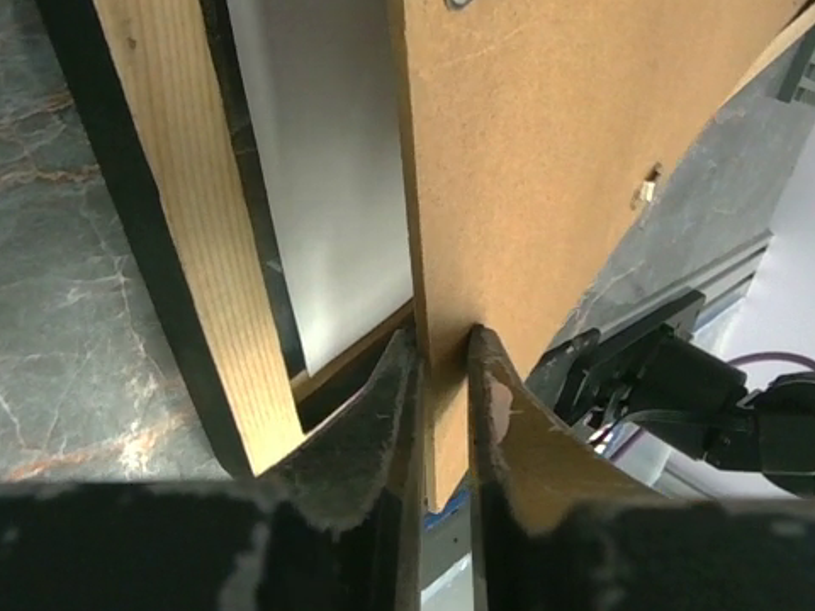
Fingertips: closer than 10 cm to the board seen at (567, 80)? Write 1 for yes and 0 for no.
Answer:
1
